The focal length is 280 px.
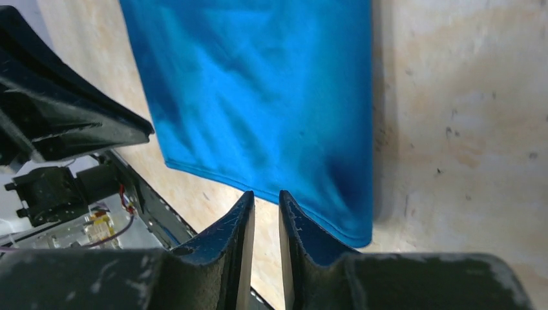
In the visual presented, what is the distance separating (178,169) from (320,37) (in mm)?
221

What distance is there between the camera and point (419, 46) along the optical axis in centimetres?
10.1

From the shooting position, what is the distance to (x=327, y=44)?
124 millimetres

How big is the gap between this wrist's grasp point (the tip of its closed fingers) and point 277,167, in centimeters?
3.6

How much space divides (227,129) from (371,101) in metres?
0.119

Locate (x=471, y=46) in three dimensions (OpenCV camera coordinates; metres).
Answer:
(0.064, -0.036, 0.090)

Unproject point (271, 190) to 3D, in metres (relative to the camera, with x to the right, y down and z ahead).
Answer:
(-0.002, 0.024, 0.196)

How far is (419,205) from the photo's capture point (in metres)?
0.123

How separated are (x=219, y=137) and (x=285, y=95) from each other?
0.087m

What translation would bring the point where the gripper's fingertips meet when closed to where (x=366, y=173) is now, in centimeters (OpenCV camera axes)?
(4.7, -1.3, -1.7)

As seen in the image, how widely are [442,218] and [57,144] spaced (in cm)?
26.8

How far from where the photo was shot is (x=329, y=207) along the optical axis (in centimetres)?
15.7

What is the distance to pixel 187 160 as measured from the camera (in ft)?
0.919

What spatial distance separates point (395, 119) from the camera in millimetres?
117

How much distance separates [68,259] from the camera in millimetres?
32

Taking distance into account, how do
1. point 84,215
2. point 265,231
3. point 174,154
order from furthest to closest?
point 84,215, point 174,154, point 265,231

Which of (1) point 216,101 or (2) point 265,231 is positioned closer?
(1) point 216,101

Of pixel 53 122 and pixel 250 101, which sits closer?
pixel 250 101

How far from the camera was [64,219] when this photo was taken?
1.484 ft

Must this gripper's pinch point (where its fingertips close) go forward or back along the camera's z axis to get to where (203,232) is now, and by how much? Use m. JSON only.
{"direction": "back", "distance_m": 0.059}

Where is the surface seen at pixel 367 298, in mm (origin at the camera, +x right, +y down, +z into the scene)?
(10, 15, 30)

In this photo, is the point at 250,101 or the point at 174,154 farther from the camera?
the point at 174,154

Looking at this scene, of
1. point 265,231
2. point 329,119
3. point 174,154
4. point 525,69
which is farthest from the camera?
point 174,154

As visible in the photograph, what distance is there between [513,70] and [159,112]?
0.273 m

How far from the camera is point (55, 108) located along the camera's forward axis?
197mm

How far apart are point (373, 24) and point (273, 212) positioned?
143mm

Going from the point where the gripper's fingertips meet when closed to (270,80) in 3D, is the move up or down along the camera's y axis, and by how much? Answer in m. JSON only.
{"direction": "up", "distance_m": 0.064}
